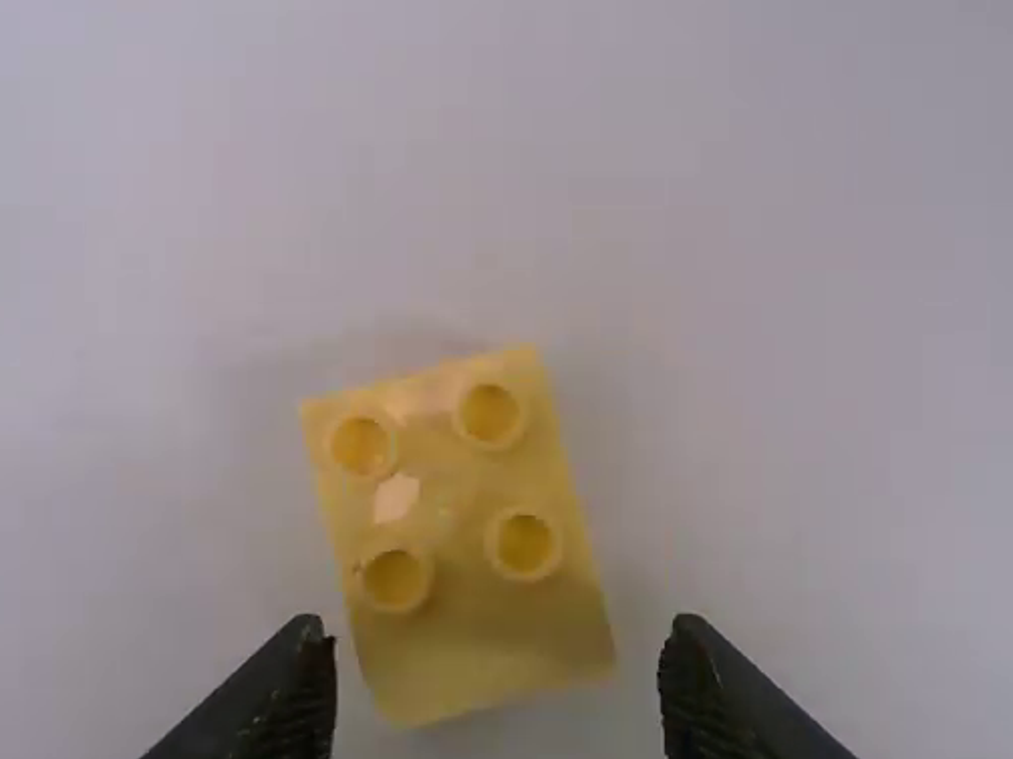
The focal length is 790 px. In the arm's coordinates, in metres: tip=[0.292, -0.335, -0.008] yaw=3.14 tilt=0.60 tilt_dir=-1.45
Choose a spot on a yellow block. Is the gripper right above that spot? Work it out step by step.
Yellow block: at (456, 524)
Where the gripper would land: (492, 659)
Gap right in the picture ≈ -0.003 m
Gap up in the picture ≈ 0.016 m
Picture right, in the arm's axes = (cos(yaw), sin(yaw)) = (cos(3.14), sin(3.14)) = (-1.000, 0.002)
Picture up, in the arm's axes = (-sin(yaw), cos(yaw)) = (-0.002, -1.000)
Move = gap right × picture right + gap up × picture up = -0.003 × (-1.000, 0.002) + 0.016 × (-0.002, -1.000) = (0.003, -0.016) m
New position = tip + move = (0.292, -0.335) + (0.003, -0.016) = (0.295, -0.351) m
Distance to move = √(0.003² + (-0.016)²) = 0.016 m
Lined up (within 0.02 m)? 0.016 < 0.02, so yes
